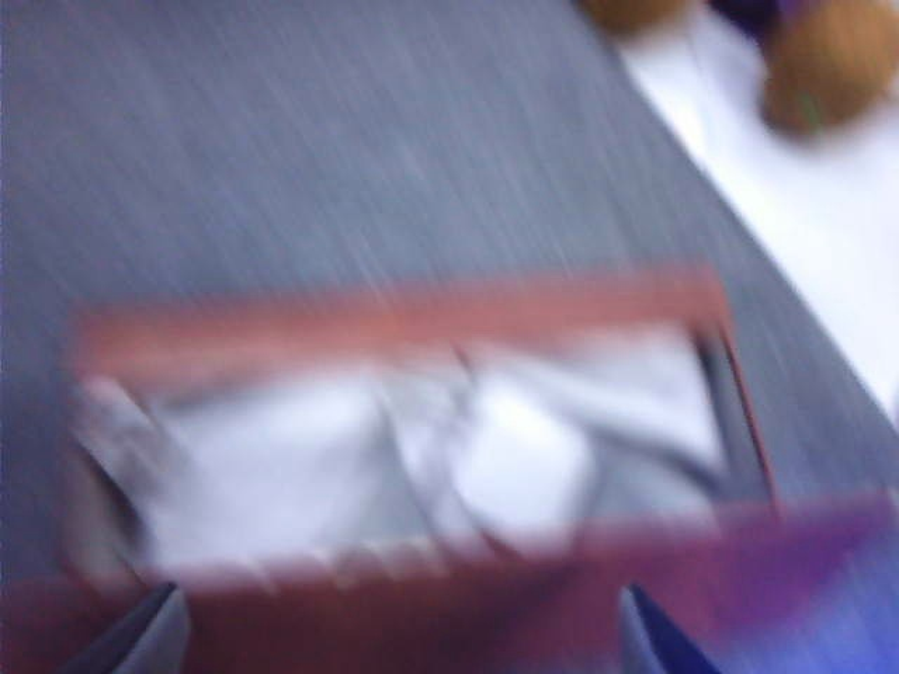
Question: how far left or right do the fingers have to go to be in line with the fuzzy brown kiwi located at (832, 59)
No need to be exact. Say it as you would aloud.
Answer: right: seventeen centimetres

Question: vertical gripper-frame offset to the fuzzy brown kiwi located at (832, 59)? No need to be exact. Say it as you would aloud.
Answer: up: five centimetres

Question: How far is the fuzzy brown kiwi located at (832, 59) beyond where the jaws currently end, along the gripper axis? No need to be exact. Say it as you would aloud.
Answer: twenty-four centimetres

